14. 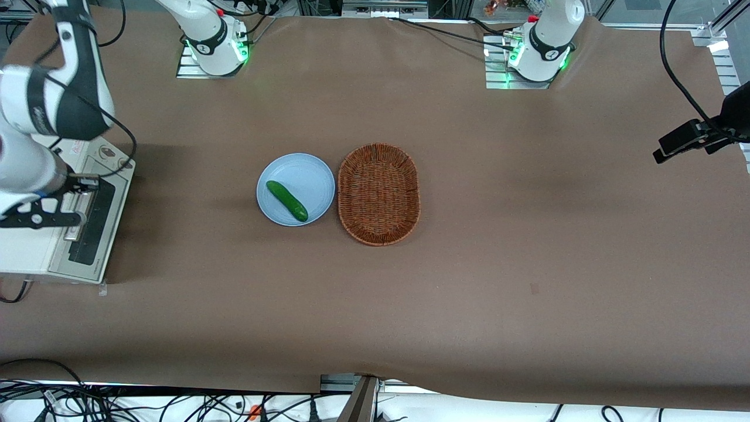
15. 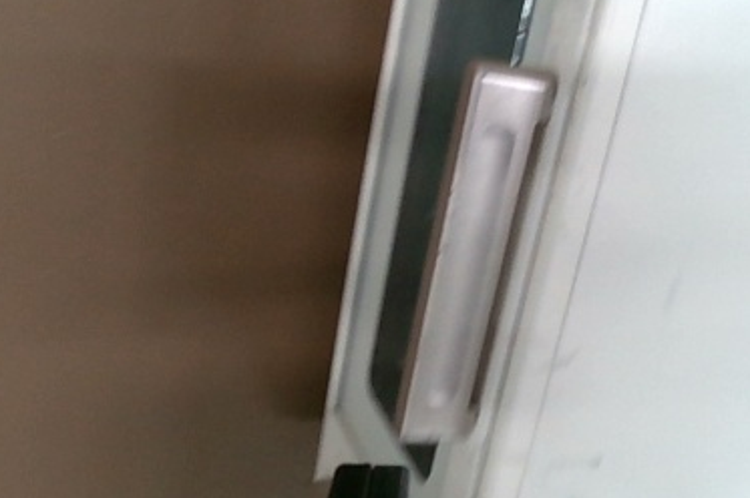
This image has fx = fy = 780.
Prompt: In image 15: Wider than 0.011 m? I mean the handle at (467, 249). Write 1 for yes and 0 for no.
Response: 1

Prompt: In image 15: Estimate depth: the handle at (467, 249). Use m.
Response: about 0.253 m

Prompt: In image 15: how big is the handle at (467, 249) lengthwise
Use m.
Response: about 0.135 m

